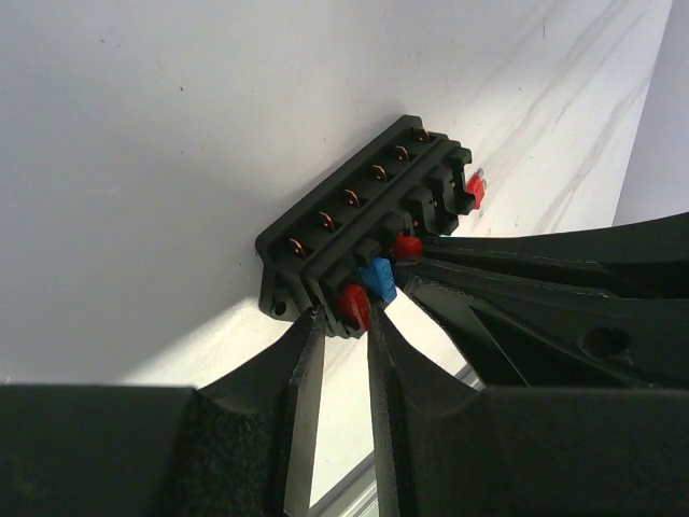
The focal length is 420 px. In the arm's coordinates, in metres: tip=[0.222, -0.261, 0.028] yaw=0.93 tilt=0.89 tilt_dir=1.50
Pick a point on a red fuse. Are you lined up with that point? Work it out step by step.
Red fuse: pixel (352, 304)
Going straight down, the gripper lands at: (328, 310)
Offset right in the image: about -0.002 m
Offset up in the image: about 0.009 m
Image right, in the arm's axes = (cos(yaw), sin(yaw)) = (cos(0.93), sin(0.93)) = (0.598, 0.802)
Image up, in the arm's axes = (-sin(yaw), cos(yaw)) = (-0.802, 0.598)
Move = offset right * image right + offset up * image up = -0.002 * (0.598, 0.802) + 0.009 * (-0.802, 0.598) = (-0.008, 0.004) m
Target = tip + move = (0.222, -0.261) + (-0.008, 0.004) = (0.214, -0.257) m
Distance to move = sqrt((-0.008)^2 + 0.004^2) = 0.009 m
Lined up (within 0.02 m)? 0.009 < 0.02, so yes
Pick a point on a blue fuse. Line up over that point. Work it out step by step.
Blue fuse: pixel (379, 279)
Going straight down, the gripper lands at: (328, 310)
Offset right in the image: about 0.011 m
Offset up in the image: about 0.013 m
Image right, in the arm's axes = (cos(yaw), sin(yaw)) = (cos(0.93), sin(0.93)) = (0.598, 0.802)
Image up, in the arm's axes = (-sin(yaw), cos(yaw)) = (-0.802, 0.598)
Move = offset right * image right + offset up * image up = 0.011 * (0.598, 0.802) + 0.013 * (-0.802, 0.598) = (-0.004, 0.017) m
Target = tip + move = (0.222, -0.261) + (-0.004, 0.017) = (0.218, -0.244) m
Distance to move = sqrt((-0.004)^2 + 0.017^2) = 0.017 m
Lined up to begin with (within 0.02 m)? 0.017 < 0.02, so yes
